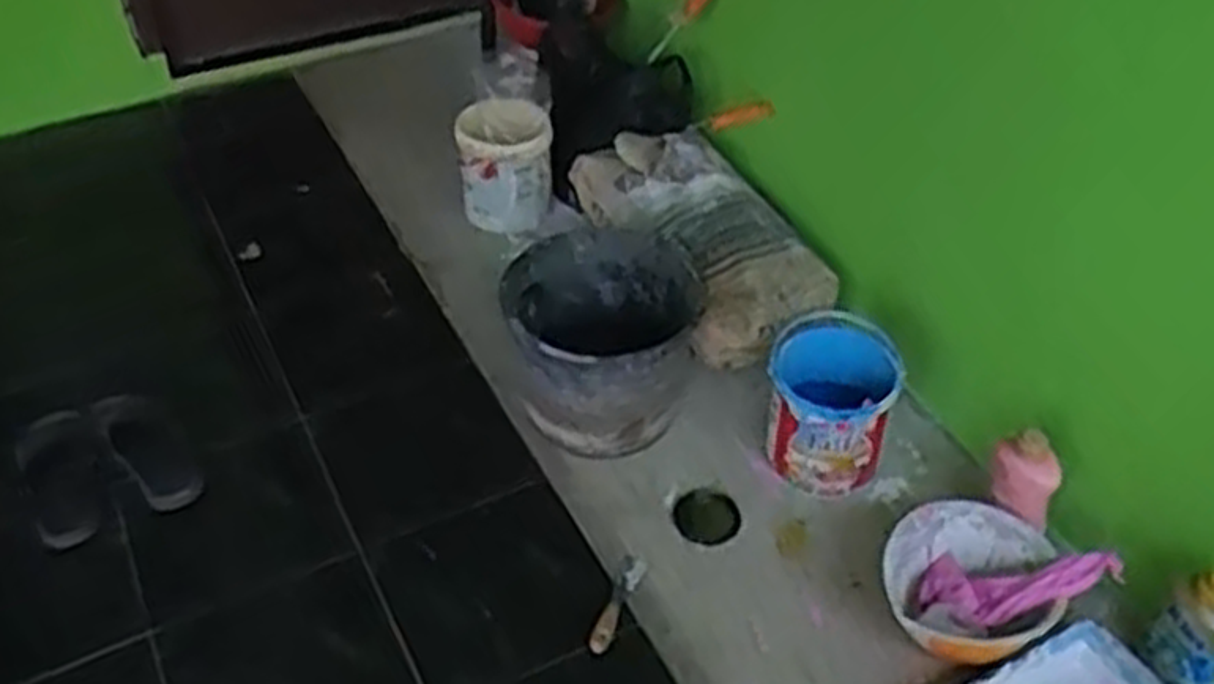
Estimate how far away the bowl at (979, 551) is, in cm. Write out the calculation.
Edge pixels: (887, 600), (1068, 600)
Physical span ≈ 23.8 cm
Span in the image = 1068 − 887 = 181 px
Focal length ≈ 1190 px
Depth = focal length × physical span ÷ span in the image = 1190 × 23.8 ÷ 181 = 156.5 cm
